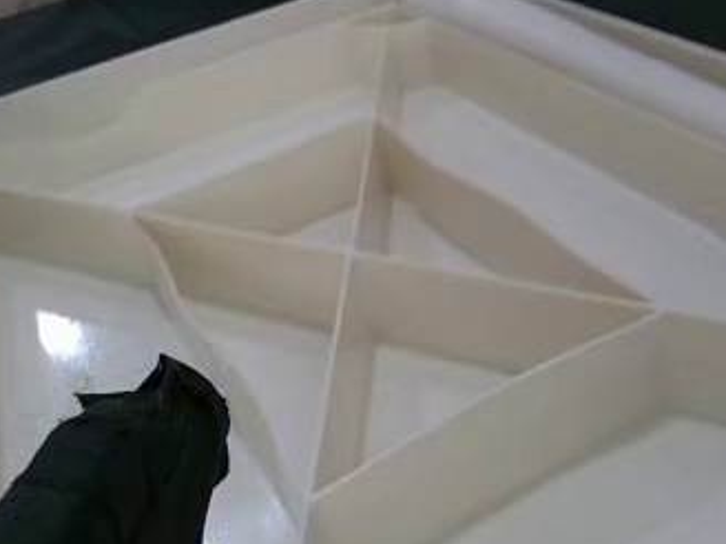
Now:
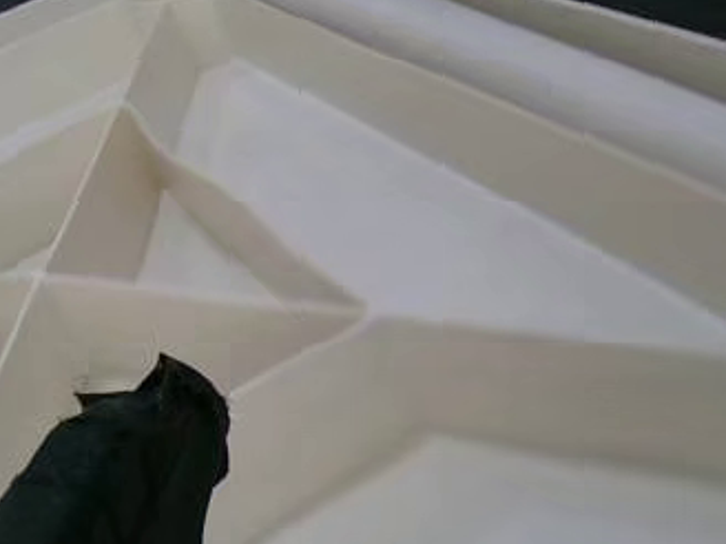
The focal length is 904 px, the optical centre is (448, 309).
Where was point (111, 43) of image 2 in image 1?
[331, 57]
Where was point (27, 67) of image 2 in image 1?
[261, 71]
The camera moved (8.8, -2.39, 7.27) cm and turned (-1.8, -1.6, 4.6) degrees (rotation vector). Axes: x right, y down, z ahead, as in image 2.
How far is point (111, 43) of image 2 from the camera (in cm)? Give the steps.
Match in image 1: (331, 57)
Lens distortion: small
With the camera's turn undone = (331, 57) rotated by (1.8, 1.6, -4.6) degrees = (335, 36)
Parallax in x = 335 - 111 = 224 px
Pixels from centre = 335 - 448 = -113 px
Depth = (focal length * move right - pixels from centre * move ahead) / parallax = (904 * 8.8 - (-113) * 7.27) / 224 = (7955.2 - (-821.51)) / 224 = 8776.71 / 224 = 39.2 cm
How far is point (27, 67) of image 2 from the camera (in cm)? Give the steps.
Match in image 1: (261, 71)
Lens distortion: small
With the camera's turn undone = (261, 71) rotated by (1.8, 1.6, -4.6) degrees = (266, 57)
Parallax in x = 266 - 27 = 239 px
Pixels from centre = 266 - 448 = -182 px
Depth = (focal length * move right - pixels from centre * move ahead) / parallax = (904 * 8.8 - (-182) * 7.27) / 239 = (7955.2 - (-1323.14)) / 239 = 9278.34 / 239 = 38.8 cm
